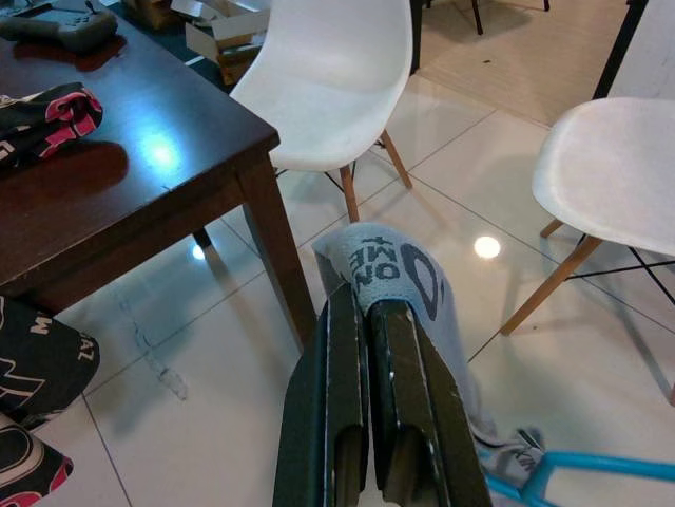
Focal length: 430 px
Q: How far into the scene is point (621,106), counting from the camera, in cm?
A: 87.8 cm
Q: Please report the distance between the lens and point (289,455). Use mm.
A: 66 mm
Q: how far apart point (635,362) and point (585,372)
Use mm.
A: 111 mm
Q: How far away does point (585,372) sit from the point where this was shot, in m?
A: 0.938 m
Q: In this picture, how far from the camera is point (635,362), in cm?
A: 94.0 cm
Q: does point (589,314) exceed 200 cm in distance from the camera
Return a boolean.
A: False
